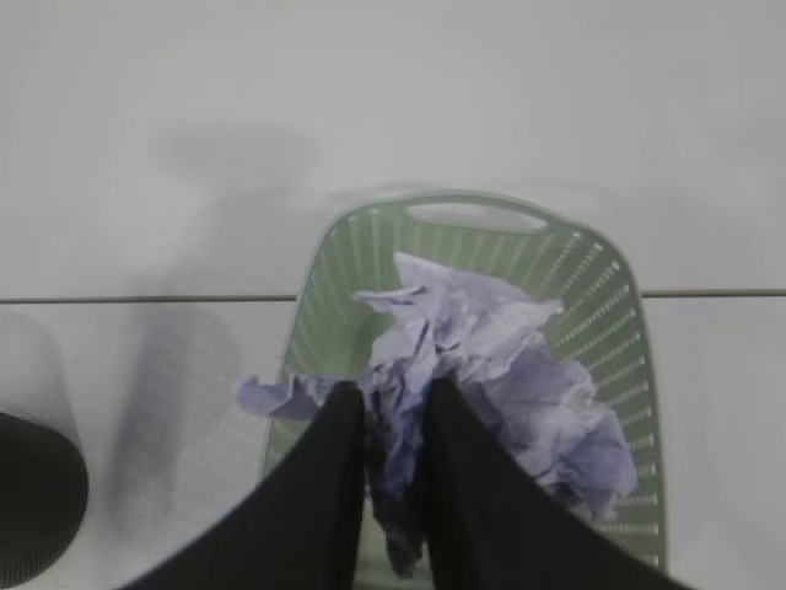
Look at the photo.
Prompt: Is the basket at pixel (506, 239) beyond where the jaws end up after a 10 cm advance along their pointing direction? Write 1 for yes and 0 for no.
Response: 1

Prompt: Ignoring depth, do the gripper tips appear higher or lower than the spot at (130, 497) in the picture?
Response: higher

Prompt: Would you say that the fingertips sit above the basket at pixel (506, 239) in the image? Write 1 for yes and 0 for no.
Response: 0

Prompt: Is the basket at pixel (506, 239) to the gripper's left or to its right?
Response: right

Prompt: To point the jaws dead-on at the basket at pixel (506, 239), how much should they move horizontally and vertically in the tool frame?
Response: right 6.2 cm, down 3.7 cm

